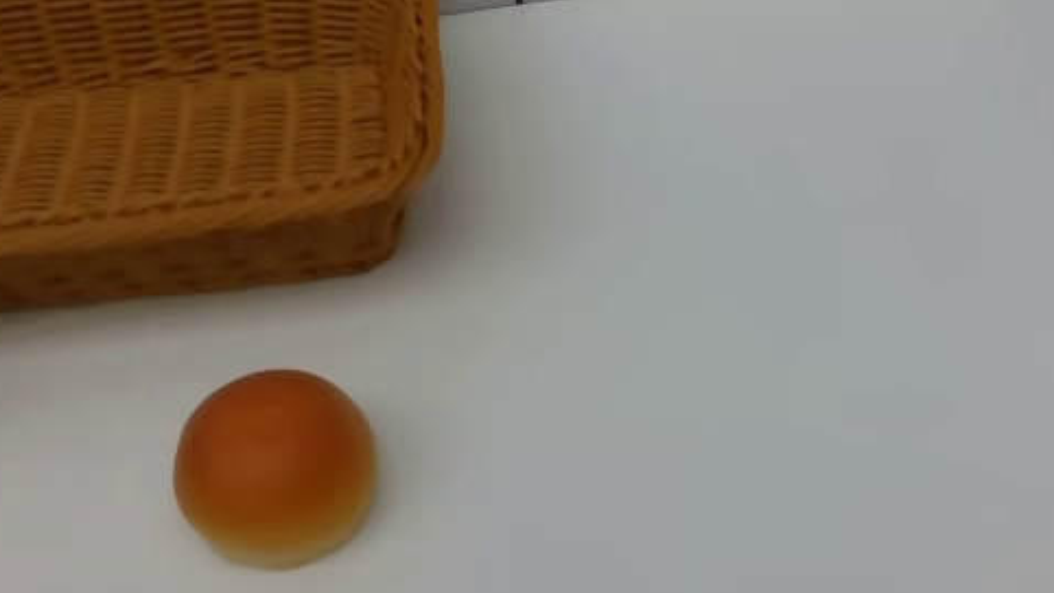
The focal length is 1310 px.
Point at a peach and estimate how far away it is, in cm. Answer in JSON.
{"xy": [276, 467], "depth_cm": 42.2}
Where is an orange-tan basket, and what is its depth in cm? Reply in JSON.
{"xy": [125, 254], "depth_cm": 50.9}
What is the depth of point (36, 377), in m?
0.519
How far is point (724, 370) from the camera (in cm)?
49.1
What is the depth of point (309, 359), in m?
0.514
